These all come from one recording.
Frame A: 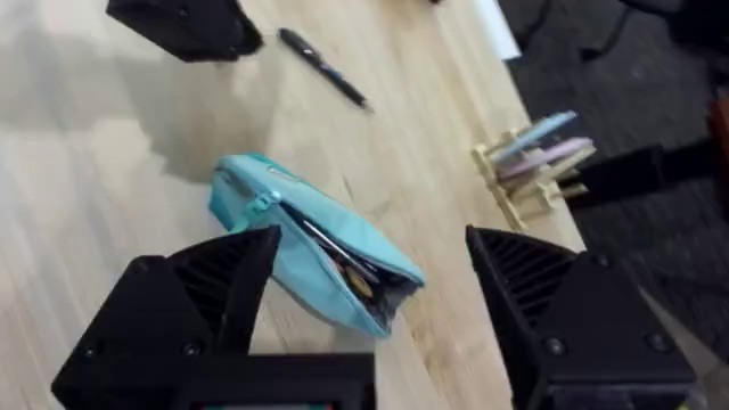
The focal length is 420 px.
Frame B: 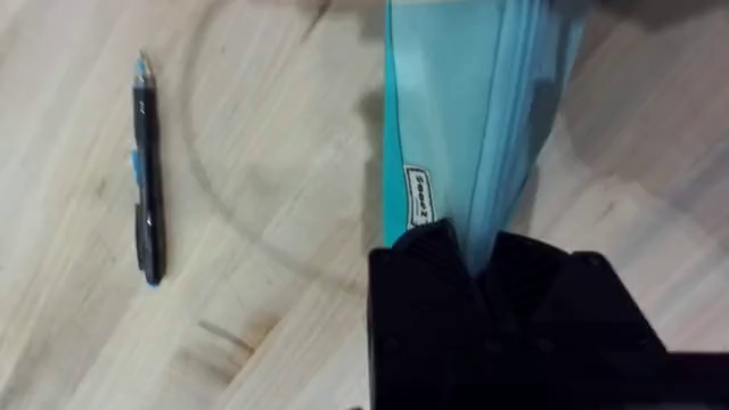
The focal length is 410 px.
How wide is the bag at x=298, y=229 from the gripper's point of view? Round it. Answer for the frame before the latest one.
10 cm
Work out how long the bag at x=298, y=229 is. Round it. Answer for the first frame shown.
22 cm
